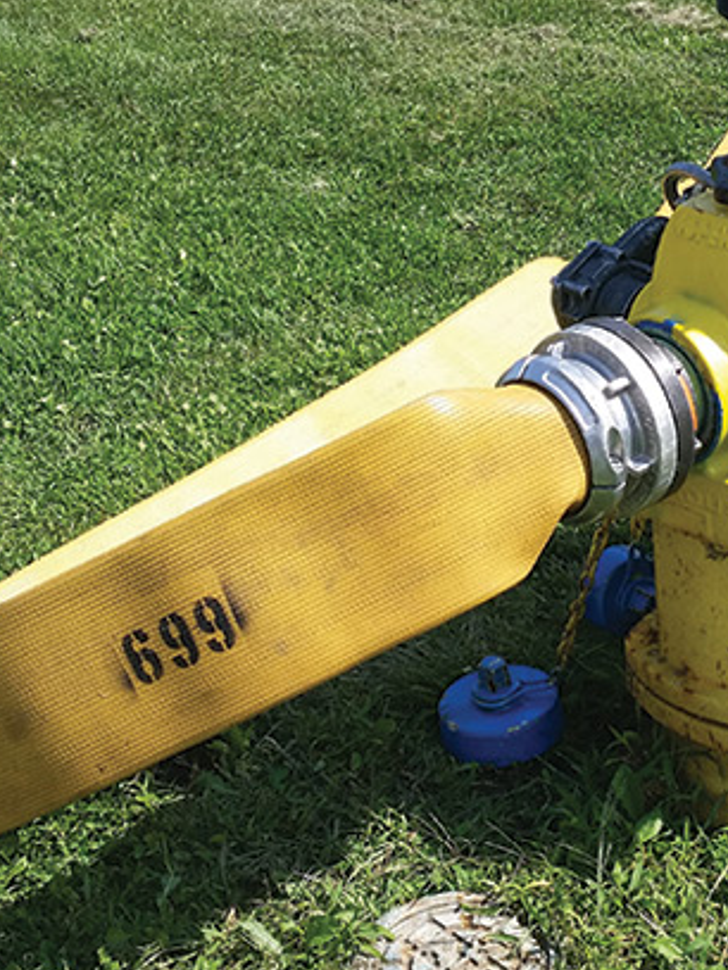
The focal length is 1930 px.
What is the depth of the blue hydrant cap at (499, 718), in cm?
290.2
